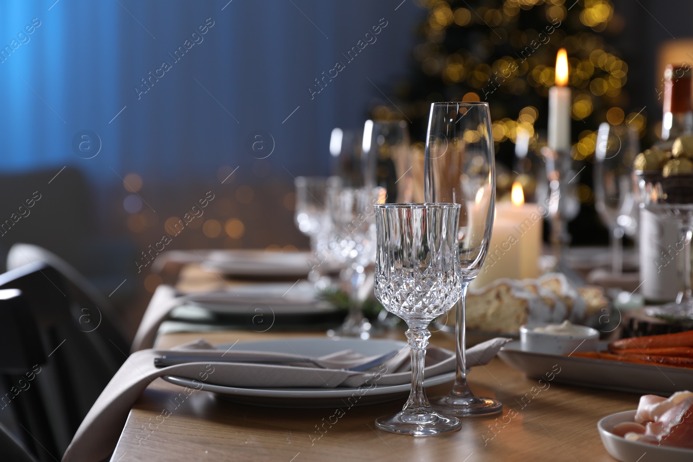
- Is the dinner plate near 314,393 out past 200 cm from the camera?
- no
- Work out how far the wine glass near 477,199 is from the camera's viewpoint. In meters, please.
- about 0.805 m
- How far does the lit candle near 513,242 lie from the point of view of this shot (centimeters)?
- about 114.7 cm
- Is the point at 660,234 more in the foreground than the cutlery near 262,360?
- no
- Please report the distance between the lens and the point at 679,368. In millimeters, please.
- about 792 mm
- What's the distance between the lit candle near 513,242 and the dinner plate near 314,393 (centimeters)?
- about 45.3 cm
